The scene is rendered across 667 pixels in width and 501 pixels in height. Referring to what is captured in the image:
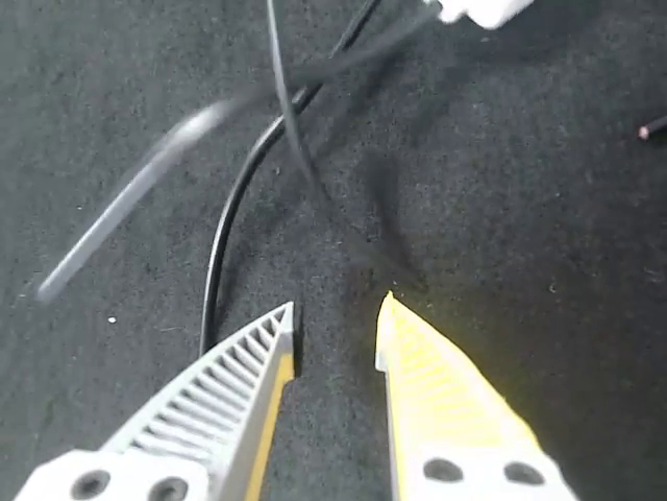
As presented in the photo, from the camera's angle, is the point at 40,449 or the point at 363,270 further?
the point at 40,449

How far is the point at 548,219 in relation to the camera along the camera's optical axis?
0.13 m

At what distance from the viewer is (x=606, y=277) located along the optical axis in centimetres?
12.5

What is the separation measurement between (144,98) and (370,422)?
0.13 meters

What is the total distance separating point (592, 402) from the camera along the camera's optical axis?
122 mm

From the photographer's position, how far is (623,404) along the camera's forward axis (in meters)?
0.12

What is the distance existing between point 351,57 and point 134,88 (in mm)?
80

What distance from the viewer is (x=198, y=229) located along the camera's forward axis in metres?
0.16

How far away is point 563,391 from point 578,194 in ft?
0.17

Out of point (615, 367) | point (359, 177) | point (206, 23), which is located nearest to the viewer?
point (615, 367)

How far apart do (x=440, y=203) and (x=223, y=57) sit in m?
0.09

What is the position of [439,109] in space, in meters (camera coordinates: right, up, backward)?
(0.035, 0.041, -0.142)

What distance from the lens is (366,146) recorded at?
14.7 centimetres

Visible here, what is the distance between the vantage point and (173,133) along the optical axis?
166 mm

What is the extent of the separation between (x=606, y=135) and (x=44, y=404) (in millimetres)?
199

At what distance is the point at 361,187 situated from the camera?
0.478 ft

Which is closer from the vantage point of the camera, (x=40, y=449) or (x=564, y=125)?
(x=564, y=125)

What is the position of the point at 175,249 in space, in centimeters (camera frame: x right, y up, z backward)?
(-5.0, -0.2, -16.1)

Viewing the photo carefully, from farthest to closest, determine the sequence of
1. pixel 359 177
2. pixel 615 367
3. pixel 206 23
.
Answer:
1. pixel 206 23
2. pixel 359 177
3. pixel 615 367

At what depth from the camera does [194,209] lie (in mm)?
161

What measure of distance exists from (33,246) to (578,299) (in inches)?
7.19

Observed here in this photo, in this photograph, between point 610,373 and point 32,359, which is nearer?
point 610,373

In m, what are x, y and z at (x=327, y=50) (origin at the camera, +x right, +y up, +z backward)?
(0.002, 0.063, -0.154)
